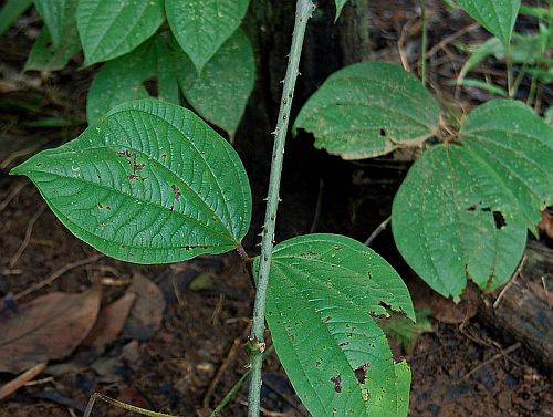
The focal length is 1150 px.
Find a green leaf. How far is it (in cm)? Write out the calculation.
Pixel: (147, 186)
Opposite edges: (14, 168), (249, 201)
Size in pixels = √((249 − 14)² + (201 − 168)²) = 237 px
Actual size ≈ 9.9 cm
Distance = focal length × actual size / size in pixels = 1150 × 9.9 / 237 = 48.0 cm
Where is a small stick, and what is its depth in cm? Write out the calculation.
Pixel: (58, 275)
Opposite edges: (13, 298), (101, 253)
Size in pixels = √((101 − 13)² + (298 − 253)²) = 99 px
Actual size ≈ 5.8 cm
Distance = focal length × actual size / size in pixels = 1150 × 5.8 / 99 = 67.4 cm
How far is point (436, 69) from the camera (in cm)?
81.8
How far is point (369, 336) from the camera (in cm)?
46.2
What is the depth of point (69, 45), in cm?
63.2
